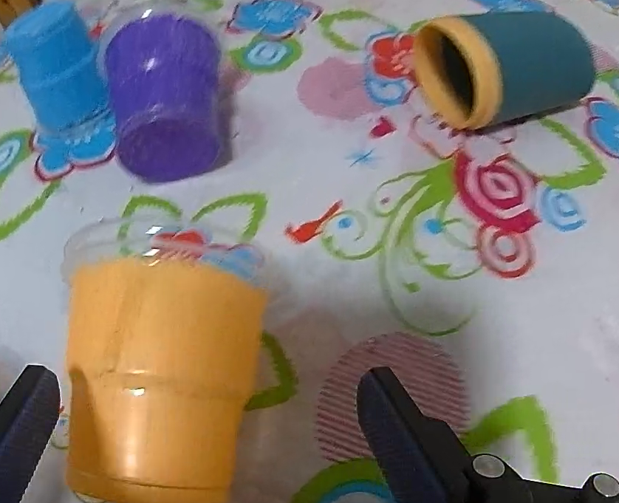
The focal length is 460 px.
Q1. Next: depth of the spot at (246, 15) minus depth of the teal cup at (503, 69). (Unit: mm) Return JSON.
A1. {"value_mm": 137}

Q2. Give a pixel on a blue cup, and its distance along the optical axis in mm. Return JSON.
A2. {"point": [60, 72], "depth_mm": 233}

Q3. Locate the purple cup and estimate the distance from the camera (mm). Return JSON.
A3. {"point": [167, 98], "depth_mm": 195}

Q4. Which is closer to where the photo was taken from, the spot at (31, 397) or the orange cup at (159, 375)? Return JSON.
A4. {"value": "spot at (31, 397)"}

